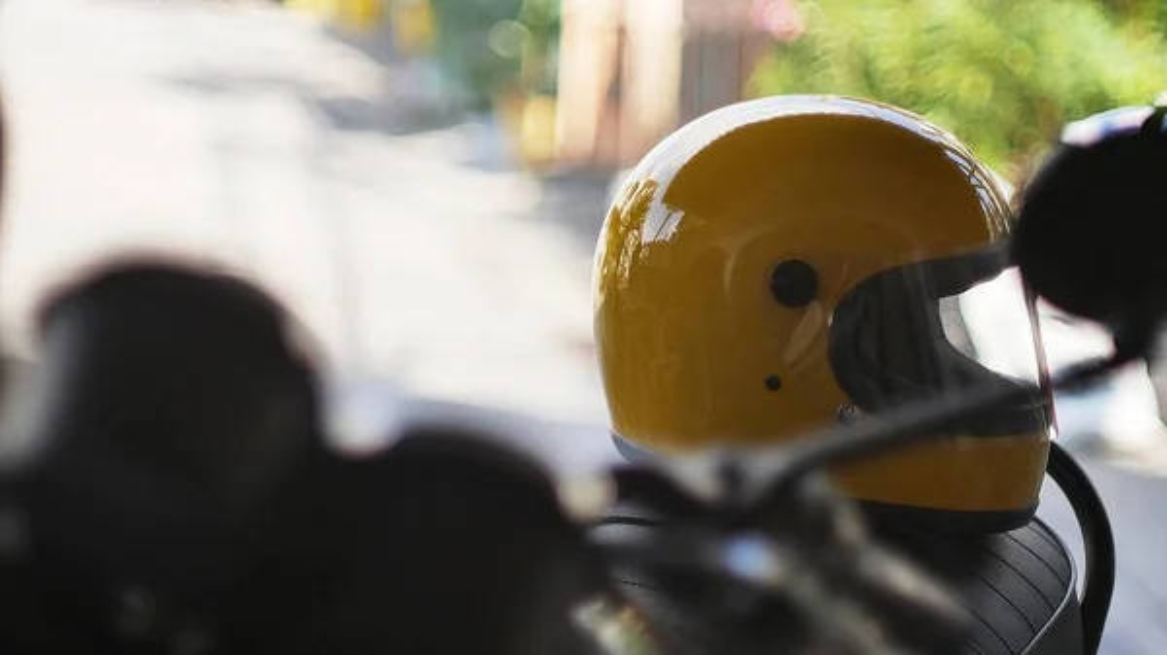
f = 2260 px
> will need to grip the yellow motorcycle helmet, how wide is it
0.8 ft
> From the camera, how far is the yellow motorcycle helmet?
4.7 ft
